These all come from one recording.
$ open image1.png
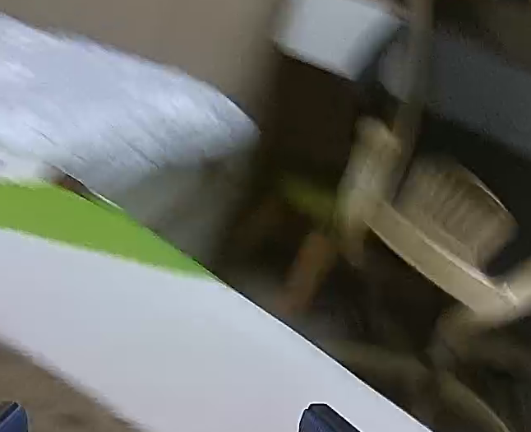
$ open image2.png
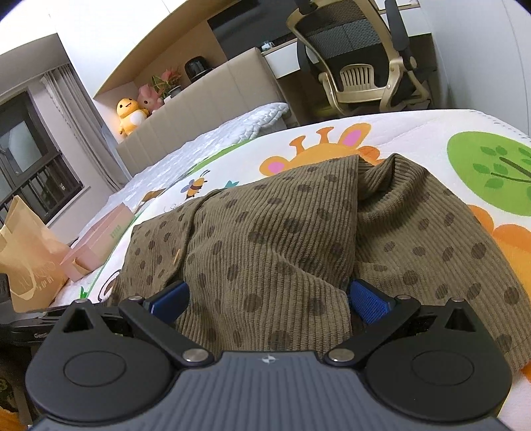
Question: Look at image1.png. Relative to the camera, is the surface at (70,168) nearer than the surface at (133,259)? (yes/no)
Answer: no

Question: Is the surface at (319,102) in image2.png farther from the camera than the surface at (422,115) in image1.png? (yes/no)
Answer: yes

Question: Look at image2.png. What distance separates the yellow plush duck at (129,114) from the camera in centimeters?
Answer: 169.1

